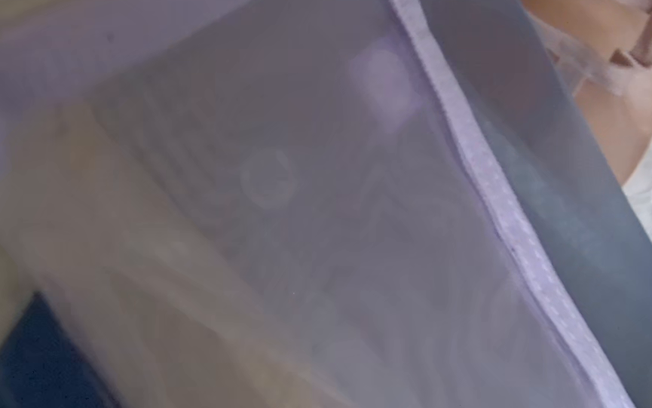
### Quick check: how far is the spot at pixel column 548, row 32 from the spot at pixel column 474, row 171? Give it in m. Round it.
roughly 0.06 m

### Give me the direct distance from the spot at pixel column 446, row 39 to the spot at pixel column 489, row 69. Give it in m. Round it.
roughly 0.02 m

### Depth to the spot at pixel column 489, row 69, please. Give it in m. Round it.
roughly 0.17 m

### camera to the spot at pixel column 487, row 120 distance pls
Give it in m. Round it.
roughly 0.16 m

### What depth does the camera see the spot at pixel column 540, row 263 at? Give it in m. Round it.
roughly 0.17 m

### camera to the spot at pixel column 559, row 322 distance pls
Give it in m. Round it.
roughly 0.17 m

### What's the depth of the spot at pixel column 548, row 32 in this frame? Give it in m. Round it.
roughly 0.18 m

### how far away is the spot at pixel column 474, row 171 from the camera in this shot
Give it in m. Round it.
roughly 0.16 m

